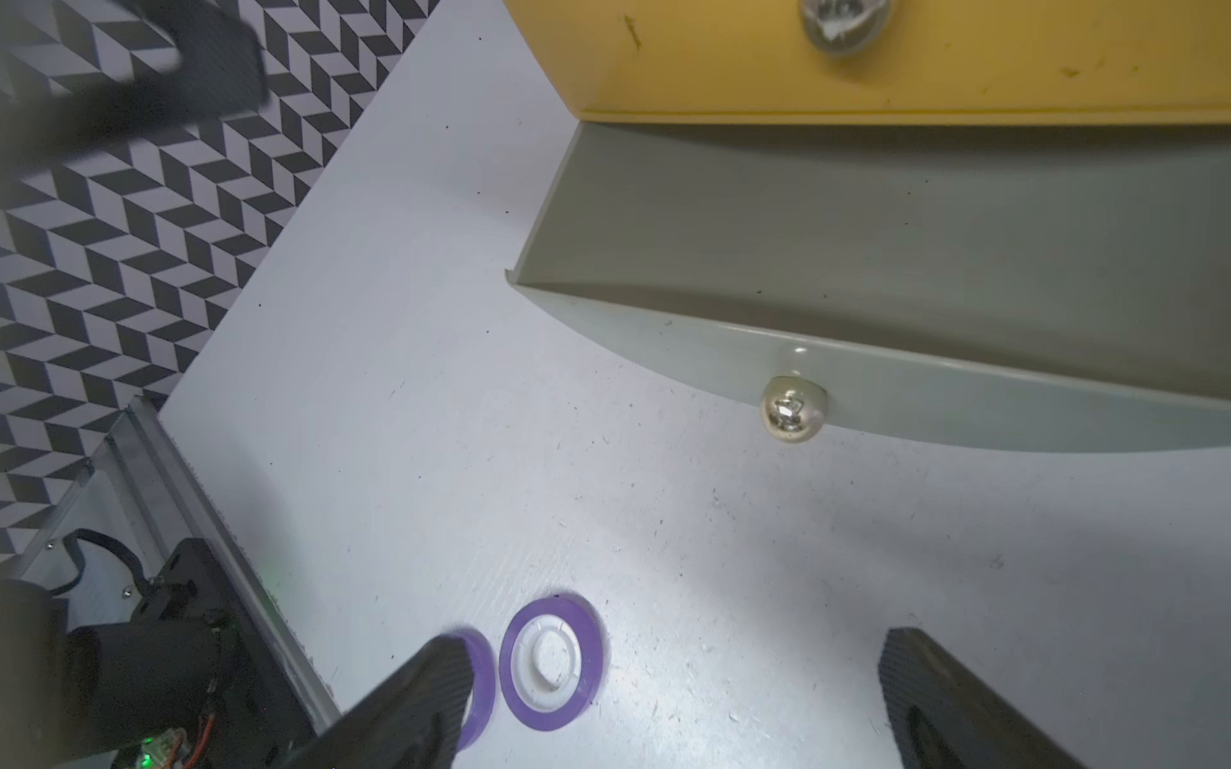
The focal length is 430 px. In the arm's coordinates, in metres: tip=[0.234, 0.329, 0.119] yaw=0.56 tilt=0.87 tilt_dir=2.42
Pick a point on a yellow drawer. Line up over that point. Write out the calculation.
Yellow drawer: pixel (660, 59)
Where the gripper would land: (725, 609)
Gap right in the image ~ 0.006 m (measured parallel to the ground, though from here the point appears left of the landing spot)
Gap up in the image ~ 0.153 m
Image right, in the arm's axes = (cos(yaw), sin(yaw)) = (cos(0.56), sin(0.56)) = (0.847, 0.531)
Image up, in the arm's axes = (-sin(yaw), cos(yaw)) = (-0.531, 0.847)
Move = gap right * image right + gap up * image up = 0.006 * (0.847, 0.531) + 0.153 * (-0.531, 0.847) = (-0.076, 0.133) m
Target = tip + move = (0.234, 0.329) + (-0.076, 0.133) = (0.158, 0.462) m
Length of the move = sqrt((-0.076)**2 + 0.133**2) = 0.153 m
Already lined up (within 0.02 m)? 0.153 >= 0.02, so no
